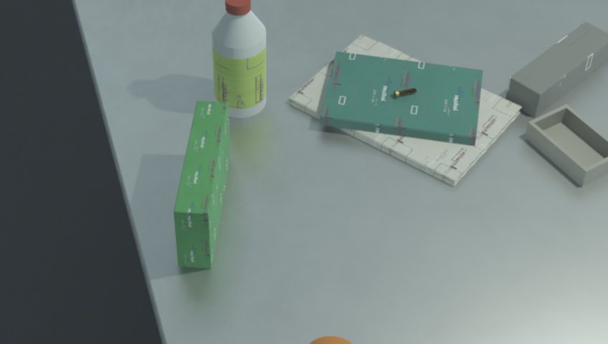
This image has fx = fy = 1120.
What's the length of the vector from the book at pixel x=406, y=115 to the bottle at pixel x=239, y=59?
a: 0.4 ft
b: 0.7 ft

b: 0.7 ft

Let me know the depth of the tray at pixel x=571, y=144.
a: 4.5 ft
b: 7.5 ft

a: 4.5 ft

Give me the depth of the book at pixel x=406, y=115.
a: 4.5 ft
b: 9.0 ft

a: 4.5 ft

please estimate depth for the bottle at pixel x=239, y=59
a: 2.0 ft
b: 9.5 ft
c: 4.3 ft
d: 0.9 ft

c: 4.3 ft

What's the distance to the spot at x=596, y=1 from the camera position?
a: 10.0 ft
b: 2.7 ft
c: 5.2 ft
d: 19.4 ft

c: 5.2 ft

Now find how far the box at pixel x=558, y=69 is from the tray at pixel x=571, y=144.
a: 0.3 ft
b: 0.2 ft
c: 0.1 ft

a: 0.3 ft

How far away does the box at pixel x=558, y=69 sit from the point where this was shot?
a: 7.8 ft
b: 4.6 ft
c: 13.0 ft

b: 4.6 ft

